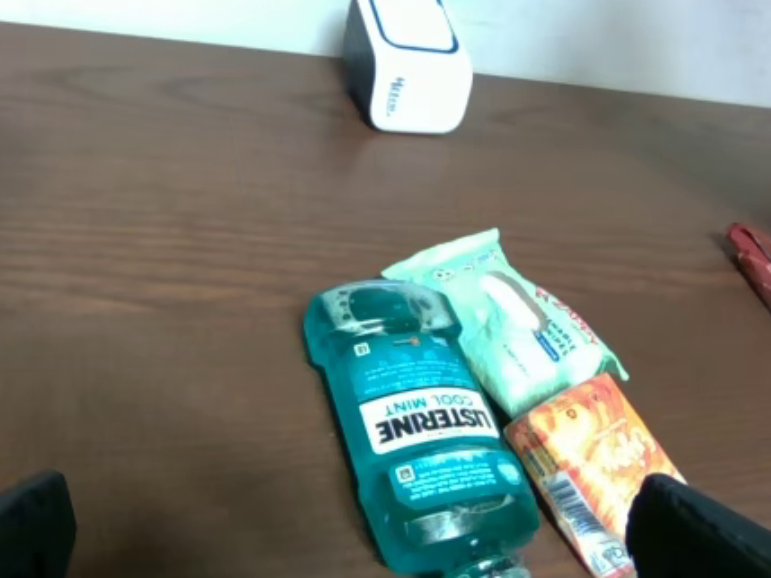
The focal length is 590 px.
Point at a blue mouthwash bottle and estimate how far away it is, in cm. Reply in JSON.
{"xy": [444, 490], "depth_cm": 21.1}
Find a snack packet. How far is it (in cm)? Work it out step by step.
Pixel: (588, 451)
Edges: (553, 514), (656, 442)
Apparent span = sqrt((656 - 553)^2 + (514 - 442)^2) = 126 px
Actual span ≈ 5.3 cm
Distance = focal length * actual span / apparent span = 590 * 5.3 / 126 = 24.8 cm
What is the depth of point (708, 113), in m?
0.71
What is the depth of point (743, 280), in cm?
44.0
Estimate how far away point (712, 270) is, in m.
0.44
